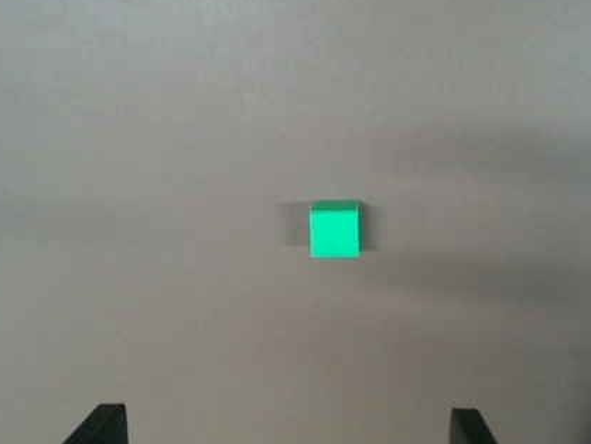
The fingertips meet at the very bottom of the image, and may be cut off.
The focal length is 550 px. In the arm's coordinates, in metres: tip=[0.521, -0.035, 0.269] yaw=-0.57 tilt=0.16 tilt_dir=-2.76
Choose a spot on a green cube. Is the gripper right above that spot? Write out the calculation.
Green cube: pixel (334, 218)
Going straight down, the gripper lands at: (339, 252)
Gap right in the image ≈ -0.003 m
Gap up in the image ≈ 0.025 m
Image right, in the arm's axes = (cos(yaw), sin(yaw)) = (cos(-0.57), sin(-0.57)) = (0.842, -0.540)
Image up, in the arm's axes = (-sin(yaw), cos(yaw)) = (0.540, 0.842)
Move = gap right * image right + gap up * image up = -0.003 * (0.842, -0.540) + 0.025 * (0.540, 0.842) = (0.011, 0.023) m
Target = tip + move = (0.521, -0.035) + (0.011, 0.023) = (0.532, -0.012) m
Length of the move = sqrt(0.011^2 + 0.023^2) = 0.025 m
Lined up (within 0.02 m)? 0.025 >= 0.02, so no
